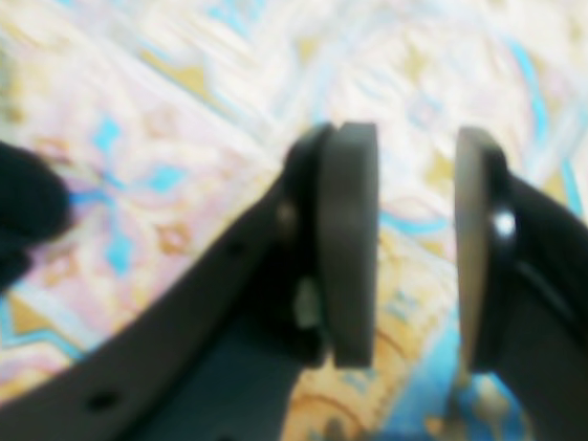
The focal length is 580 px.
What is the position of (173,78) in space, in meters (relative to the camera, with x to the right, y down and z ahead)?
(-0.043, -0.054, 0.226)

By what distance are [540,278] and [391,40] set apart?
0.152 m

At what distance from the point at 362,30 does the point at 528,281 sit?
0.511ft

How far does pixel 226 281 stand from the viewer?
0.081 metres

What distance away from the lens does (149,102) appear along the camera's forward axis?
0.226 meters

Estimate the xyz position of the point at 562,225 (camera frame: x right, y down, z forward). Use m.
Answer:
(0.040, 0.001, 0.080)

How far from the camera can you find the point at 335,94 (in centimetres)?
21.0

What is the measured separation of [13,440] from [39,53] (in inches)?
8.37

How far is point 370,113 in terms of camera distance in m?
0.205

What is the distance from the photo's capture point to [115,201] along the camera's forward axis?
0.732 ft

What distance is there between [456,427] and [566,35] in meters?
0.143

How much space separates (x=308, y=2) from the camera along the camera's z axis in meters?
0.217

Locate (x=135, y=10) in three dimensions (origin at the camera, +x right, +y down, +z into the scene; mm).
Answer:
(-59, -81, 234)

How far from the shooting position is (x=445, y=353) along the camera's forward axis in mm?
187

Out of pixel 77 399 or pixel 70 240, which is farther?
pixel 70 240

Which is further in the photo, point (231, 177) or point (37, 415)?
point (231, 177)

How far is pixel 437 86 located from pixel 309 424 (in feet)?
0.411

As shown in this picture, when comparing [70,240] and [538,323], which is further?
[70,240]

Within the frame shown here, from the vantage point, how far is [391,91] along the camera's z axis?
205 millimetres

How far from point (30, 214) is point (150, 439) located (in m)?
0.175

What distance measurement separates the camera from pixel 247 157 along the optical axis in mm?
214
